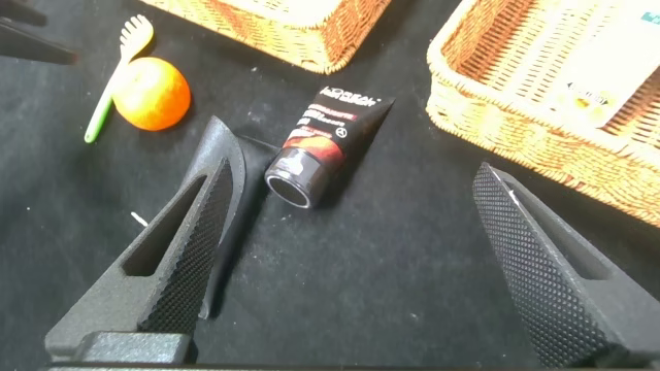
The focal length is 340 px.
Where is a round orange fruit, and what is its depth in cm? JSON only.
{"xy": [152, 89], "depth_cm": 33.4}
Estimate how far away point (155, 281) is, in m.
0.074
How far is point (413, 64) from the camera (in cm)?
31.9
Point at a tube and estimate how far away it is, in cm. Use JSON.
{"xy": [342, 117], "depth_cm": 29.1}
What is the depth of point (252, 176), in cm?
30.0
